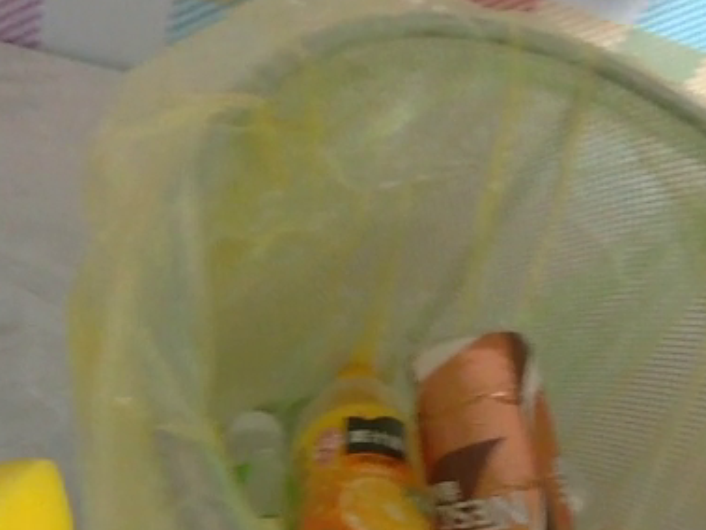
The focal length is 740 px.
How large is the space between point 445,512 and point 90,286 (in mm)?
182

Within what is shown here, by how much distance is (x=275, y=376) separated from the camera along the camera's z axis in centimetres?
39.9

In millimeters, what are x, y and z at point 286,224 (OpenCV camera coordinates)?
(-24, -15, 275)

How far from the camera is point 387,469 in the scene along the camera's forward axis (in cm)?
30.3

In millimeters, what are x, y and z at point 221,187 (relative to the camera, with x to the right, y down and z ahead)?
(-32, -19, 186)

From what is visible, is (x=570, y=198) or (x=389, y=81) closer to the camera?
(x=389, y=81)

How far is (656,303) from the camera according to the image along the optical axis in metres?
0.325

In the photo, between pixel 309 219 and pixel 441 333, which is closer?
pixel 309 219

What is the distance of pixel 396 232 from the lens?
0.330m

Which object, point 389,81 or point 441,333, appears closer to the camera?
point 389,81

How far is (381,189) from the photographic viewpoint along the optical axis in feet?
0.981

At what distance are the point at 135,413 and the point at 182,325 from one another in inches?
0.68

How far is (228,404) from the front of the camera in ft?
1.279

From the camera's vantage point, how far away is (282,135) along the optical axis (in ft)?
0.729

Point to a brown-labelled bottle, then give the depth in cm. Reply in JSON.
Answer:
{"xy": [492, 489], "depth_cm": 28.0}

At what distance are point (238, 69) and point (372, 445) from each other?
18.0 centimetres

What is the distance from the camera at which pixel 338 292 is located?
0.357m

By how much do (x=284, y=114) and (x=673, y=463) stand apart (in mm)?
238

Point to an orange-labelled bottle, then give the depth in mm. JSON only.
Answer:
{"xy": [353, 527], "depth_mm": 267}
